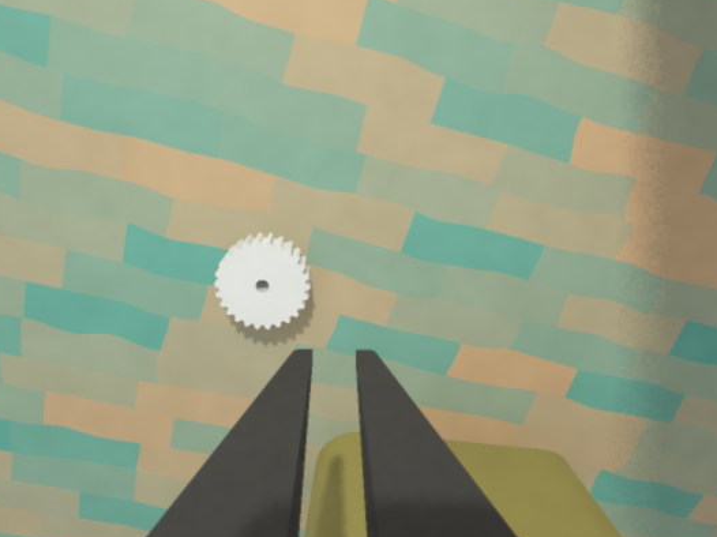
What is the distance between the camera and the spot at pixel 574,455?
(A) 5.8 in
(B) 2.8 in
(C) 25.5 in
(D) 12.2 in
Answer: D
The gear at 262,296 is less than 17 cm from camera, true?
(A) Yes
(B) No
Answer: B
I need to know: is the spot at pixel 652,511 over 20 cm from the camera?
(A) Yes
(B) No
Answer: A
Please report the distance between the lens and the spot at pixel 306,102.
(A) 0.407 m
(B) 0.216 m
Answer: B
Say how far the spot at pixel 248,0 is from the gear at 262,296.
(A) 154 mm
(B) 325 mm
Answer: A
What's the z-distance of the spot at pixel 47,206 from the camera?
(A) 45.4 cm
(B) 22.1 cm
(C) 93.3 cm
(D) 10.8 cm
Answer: B
